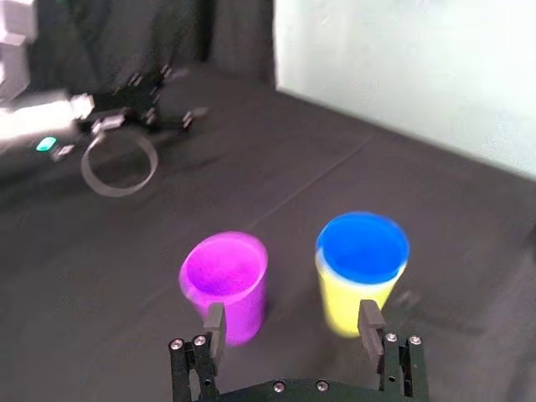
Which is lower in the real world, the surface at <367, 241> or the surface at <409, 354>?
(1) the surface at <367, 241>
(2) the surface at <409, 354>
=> 1
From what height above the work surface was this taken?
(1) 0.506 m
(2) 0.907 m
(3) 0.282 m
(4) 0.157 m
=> 3
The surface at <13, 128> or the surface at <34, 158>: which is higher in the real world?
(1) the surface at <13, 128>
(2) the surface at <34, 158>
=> 1
